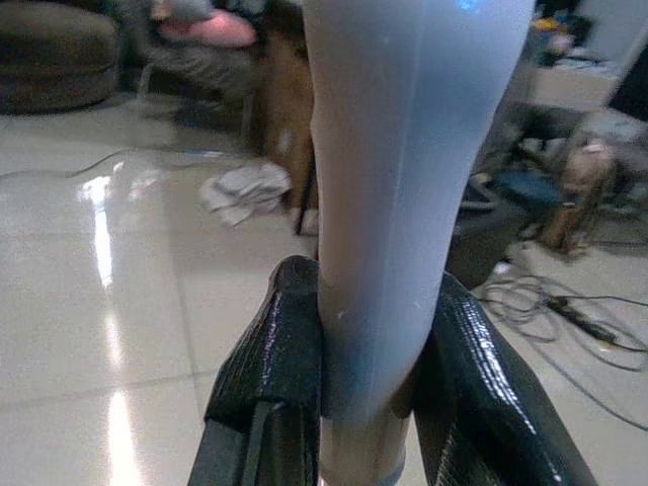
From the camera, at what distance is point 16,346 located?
0.83 meters

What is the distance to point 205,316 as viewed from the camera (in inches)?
39.04

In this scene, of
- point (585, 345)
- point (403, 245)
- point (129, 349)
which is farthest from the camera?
point (585, 345)

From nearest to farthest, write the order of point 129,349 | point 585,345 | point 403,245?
point 403,245 < point 129,349 < point 585,345

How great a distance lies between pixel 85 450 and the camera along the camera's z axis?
72.4 centimetres

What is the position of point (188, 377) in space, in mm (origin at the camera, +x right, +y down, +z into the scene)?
(-286, 275, 866)

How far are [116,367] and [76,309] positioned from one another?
0.606 ft

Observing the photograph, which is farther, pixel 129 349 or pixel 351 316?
pixel 129 349

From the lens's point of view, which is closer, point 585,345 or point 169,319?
point 169,319

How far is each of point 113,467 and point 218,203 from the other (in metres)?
0.82

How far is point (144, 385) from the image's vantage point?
83.2 cm

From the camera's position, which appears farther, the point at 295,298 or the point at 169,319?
the point at 169,319

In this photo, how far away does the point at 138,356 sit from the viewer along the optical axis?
873 millimetres

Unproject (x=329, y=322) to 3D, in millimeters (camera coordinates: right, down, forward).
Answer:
(1, 12, 65)

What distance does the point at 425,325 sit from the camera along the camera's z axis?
0.224ft

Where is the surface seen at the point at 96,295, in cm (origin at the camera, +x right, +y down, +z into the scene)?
(-53.4, 11.5, 96.4)

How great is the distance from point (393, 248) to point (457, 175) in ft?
0.04

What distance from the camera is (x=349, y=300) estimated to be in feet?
0.20

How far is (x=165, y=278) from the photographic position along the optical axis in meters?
1.05

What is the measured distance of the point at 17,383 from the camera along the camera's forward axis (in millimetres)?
782

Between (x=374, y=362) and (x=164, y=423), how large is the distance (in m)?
0.85
